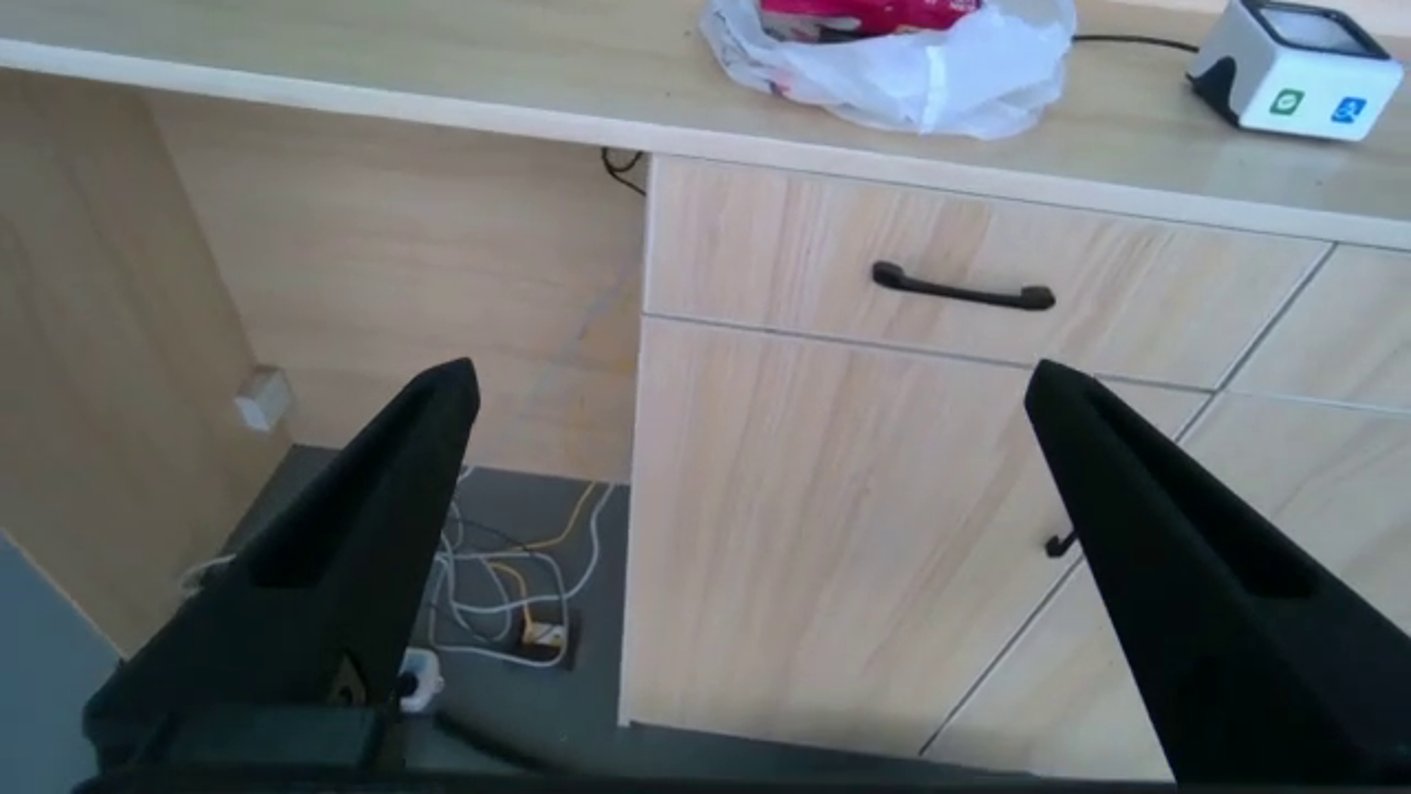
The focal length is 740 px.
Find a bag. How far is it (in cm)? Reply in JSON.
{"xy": [962, 80], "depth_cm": 42.5}
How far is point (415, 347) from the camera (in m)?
1.229
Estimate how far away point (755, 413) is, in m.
0.626
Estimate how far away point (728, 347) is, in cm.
57.8
